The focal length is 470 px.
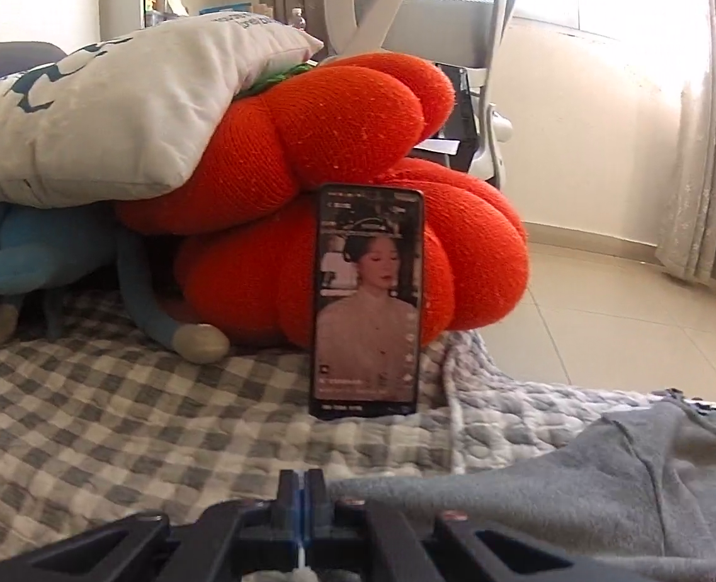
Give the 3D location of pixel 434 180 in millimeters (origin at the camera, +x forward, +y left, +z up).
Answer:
(466, -79, 113)

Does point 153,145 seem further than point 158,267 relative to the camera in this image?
No

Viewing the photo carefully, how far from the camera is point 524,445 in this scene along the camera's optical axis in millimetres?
269

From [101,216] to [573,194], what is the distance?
6.806 ft

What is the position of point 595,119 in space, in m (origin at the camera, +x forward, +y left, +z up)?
(1.882, -1.104, 0.824)

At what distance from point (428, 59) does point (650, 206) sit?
5.508 feet

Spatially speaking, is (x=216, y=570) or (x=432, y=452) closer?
(x=216, y=570)

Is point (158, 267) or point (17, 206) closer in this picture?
point (17, 206)

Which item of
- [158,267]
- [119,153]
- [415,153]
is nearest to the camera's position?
[119,153]

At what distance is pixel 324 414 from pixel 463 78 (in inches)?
31.87

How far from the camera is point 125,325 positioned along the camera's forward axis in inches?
16.89

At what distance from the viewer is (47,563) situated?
6.1 cm

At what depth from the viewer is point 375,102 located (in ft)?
1.173

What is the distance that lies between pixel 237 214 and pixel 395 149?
13.8 cm

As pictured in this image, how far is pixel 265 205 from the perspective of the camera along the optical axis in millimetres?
366

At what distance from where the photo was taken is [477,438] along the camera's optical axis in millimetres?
276

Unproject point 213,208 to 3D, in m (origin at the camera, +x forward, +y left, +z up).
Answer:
(0.351, 0.110, 0.066)

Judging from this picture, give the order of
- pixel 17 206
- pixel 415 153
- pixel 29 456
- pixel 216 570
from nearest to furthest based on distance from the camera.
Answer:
pixel 216 570
pixel 29 456
pixel 17 206
pixel 415 153

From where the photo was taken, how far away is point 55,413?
0.937 feet

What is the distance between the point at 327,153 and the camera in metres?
0.349

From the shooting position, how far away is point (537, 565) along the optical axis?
3.04 inches

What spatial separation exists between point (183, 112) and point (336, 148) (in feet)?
0.380

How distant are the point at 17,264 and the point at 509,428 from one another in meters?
0.396
